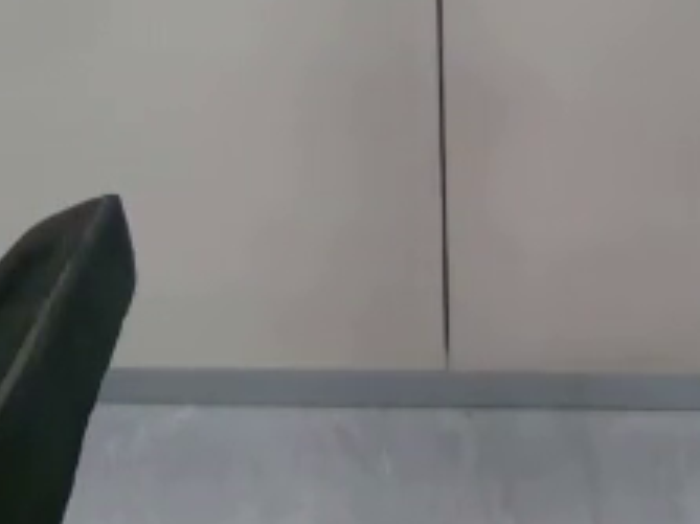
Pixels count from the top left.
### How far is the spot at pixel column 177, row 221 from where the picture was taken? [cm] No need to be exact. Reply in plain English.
The spot at pixel column 177, row 221 appears at a camera distance of 76 centimetres.

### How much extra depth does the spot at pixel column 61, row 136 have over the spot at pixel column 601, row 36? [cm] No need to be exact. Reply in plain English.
Depth-wise, the spot at pixel column 61, row 136 exceeds the spot at pixel column 601, row 36 by 9 centimetres.

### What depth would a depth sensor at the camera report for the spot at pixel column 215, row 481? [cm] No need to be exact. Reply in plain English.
From the viewpoint of this photo, the spot at pixel column 215, row 481 is 94 centimetres away.

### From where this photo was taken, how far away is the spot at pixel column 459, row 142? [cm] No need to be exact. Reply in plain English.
The camera is separated from the spot at pixel column 459, row 142 by 69 centimetres.

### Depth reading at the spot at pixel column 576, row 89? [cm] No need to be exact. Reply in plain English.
The depth of the spot at pixel column 576, row 89 is 65 centimetres.

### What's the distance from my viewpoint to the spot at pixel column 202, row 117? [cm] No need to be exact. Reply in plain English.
The distance between the lens and the spot at pixel column 202, row 117 is 69 centimetres.

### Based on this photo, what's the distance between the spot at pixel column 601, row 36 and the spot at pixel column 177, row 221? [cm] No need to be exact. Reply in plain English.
The spot at pixel column 601, row 36 and the spot at pixel column 177, row 221 sit about 33 centimetres from each other.

